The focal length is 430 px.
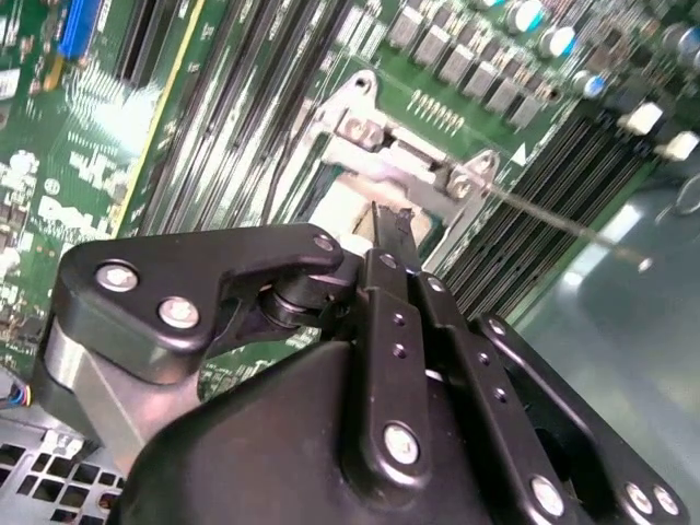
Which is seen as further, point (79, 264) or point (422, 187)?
point (422, 187)

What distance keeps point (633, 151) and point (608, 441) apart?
0.115 metres

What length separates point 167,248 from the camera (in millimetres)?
82

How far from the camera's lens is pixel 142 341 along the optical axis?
63 mm

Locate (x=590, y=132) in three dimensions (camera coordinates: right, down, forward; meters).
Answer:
(0.090, -0.047, 0.160)

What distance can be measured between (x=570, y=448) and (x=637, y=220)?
0.406 feet

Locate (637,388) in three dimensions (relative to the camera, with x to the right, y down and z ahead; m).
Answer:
(0.098, 0.044, 0.146)

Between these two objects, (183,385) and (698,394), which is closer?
(183,385)

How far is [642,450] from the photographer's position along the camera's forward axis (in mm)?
136

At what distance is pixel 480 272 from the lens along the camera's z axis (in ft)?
0.619

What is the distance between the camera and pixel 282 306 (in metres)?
0.108

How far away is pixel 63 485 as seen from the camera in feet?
0.762

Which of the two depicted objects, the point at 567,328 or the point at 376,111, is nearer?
the point at 376,111

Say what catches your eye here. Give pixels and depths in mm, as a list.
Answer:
- lever (568, 223): 180 mm

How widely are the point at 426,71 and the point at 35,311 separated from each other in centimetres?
18.8

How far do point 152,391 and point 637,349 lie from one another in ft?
0.522

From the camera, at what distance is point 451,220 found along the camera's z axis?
169 millimetres

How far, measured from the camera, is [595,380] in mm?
161
